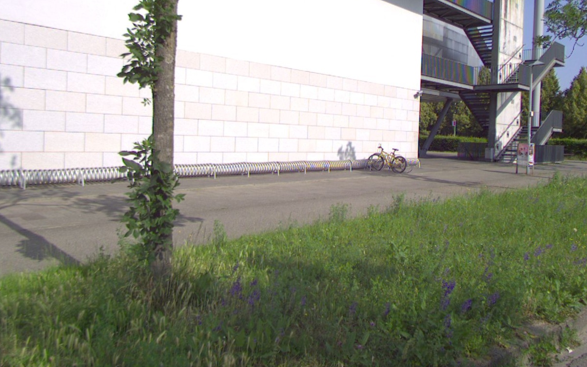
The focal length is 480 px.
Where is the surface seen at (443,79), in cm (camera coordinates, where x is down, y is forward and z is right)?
(-518, 2469, 779)

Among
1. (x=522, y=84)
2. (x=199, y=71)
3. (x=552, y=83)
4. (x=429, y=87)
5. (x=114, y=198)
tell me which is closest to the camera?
(x=114, y=198)

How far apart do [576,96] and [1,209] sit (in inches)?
2594

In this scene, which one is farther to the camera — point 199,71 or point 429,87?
point 429,87

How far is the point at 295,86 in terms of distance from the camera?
54.1 ft

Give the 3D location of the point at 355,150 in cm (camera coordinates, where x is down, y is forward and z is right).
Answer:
(-124, 1908, 243)

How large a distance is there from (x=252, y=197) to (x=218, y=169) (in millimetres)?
4193

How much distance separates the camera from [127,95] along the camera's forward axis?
1230cm

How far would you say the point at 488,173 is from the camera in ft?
62.7

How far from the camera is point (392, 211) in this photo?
786cm

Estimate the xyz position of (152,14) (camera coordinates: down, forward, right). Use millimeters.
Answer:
(-1149, 3338, -995)

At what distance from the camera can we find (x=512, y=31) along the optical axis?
29.0 meters

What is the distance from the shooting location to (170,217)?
7.65 m

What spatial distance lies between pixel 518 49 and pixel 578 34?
749 inches

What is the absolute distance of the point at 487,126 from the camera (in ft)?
107

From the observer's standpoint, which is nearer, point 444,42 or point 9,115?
point 9,115

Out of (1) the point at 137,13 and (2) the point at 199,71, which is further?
(2) the point at 199,71

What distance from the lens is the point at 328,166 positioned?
691 inches

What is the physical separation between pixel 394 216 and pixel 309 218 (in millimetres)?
1539

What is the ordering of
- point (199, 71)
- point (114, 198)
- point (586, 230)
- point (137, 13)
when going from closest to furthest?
point (137, 13), point (586, 230), point (114, 198), point (199, 71)

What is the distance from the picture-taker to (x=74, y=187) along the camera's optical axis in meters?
10.8

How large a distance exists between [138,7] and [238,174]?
1138cm

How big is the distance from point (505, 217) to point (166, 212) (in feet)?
17.1
